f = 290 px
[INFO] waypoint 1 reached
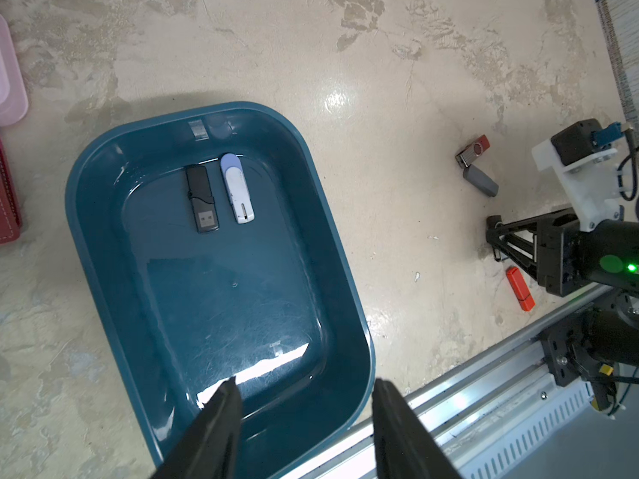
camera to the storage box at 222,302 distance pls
25.2cm from the camera.
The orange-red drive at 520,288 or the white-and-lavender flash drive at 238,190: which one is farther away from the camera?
The orange-red drive sits farther back.
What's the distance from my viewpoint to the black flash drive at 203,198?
About 24.3cm from the camera.
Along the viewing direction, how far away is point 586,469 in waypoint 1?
About 41.3cm.
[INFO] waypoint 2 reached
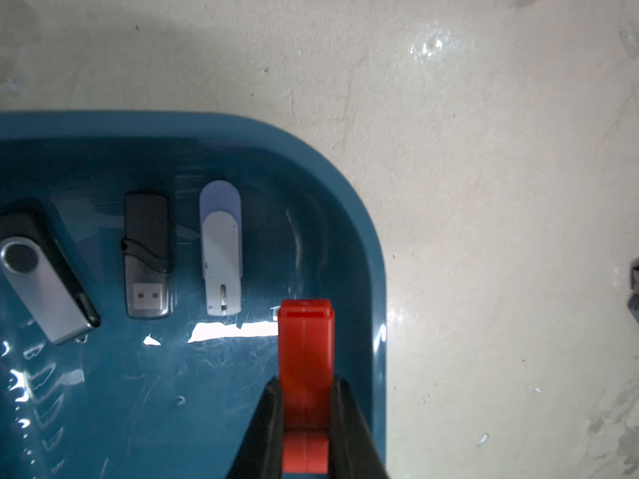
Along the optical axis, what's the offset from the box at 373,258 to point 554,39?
It's 7.5cm deeper.
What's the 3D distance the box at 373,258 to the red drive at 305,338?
Approximately 2.8cm.
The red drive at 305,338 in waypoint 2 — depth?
Somewhere near 8.1cm.
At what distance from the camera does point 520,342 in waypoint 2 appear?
19.5cm from the camera.
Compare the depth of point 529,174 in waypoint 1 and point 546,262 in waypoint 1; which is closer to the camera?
The nearer one is point 546,262 in waypoint 1.
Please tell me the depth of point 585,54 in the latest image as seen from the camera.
Maybe 16.3cm.
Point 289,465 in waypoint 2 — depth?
8.3cm.
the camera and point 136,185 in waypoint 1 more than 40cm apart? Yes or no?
no
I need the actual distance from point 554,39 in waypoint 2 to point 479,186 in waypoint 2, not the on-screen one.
Somewhere around 8.2cm.
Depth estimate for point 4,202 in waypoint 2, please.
10.6cm, roughly.
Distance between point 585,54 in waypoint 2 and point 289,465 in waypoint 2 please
Straight line: 23.7cm.
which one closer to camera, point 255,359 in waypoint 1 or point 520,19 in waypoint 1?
Point 255,359 in waypoint 1 is closest.
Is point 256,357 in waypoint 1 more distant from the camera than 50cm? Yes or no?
no
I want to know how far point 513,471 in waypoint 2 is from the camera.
Somewhere near 22.0cm.
